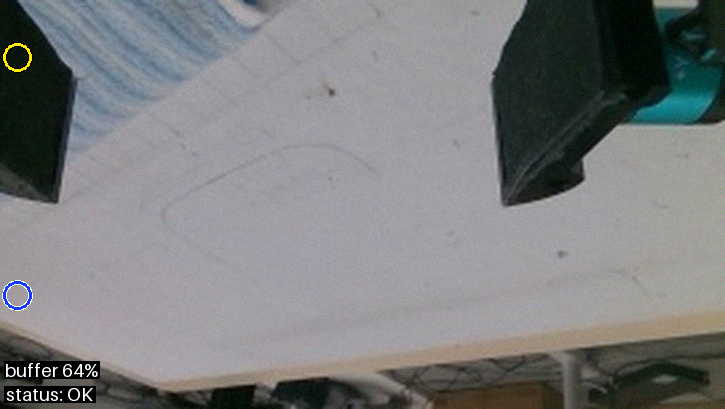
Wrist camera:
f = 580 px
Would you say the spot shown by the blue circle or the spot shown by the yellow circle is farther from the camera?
The spot shown by the blue circle is further away.
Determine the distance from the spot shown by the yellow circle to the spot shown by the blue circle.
19.0 inches or so.
